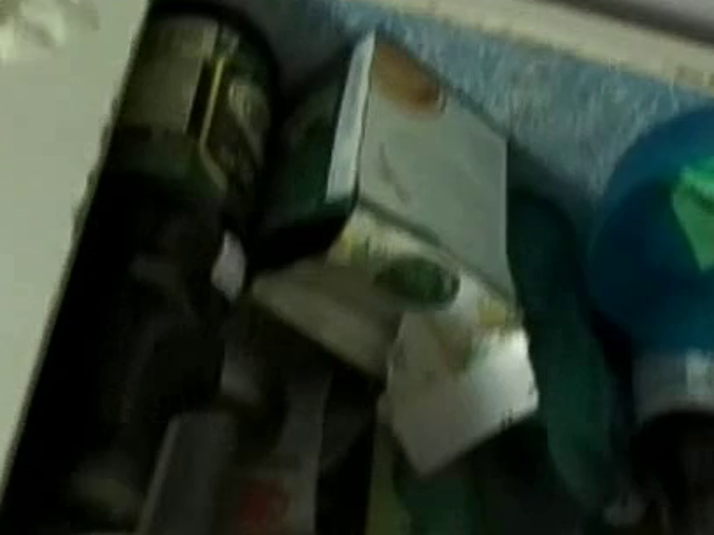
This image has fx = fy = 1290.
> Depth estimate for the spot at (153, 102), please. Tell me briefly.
44.2 centimeters or so.
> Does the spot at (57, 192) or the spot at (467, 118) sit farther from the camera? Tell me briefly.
The spot at (467, 118), by depth.
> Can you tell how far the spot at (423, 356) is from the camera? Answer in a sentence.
The depth is 46.1 centimeters.
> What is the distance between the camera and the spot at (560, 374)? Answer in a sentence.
The depth is 52.3 centimeters.
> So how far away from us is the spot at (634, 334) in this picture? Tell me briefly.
Estimated at 56.3 centimeters.
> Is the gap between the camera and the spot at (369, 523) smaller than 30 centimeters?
No
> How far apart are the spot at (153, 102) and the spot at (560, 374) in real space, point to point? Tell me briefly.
roughly 19.9 centimeters
